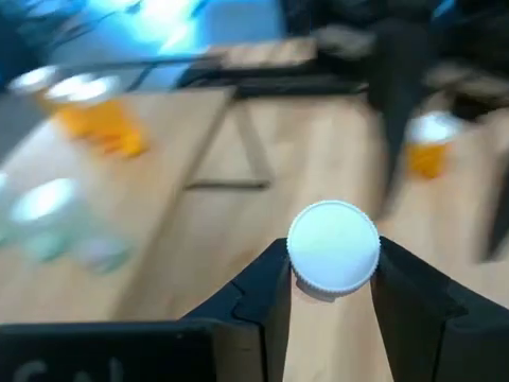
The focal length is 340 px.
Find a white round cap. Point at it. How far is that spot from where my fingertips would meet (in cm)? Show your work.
Where the fingertips would meet: at (328, 254), depth ≈ 11.0 cm
White round cap: at (332, 246), depth ≈ 9.3 cm
Ahead = object depth - fingertip depth = 9.3 - 11.0 = -1.7 cm
Right of the fingertips ≈ 0.0 cm
Down from the fingertips ≈ -0.5 cm
Straight-line distance = √(ahead² + right² + down²) = √((-1.7)² + 0.0² + (-0.5)²) = 1.8 cm
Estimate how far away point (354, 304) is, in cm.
32.6
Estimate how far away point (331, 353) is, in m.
0.302
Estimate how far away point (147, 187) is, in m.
0.262
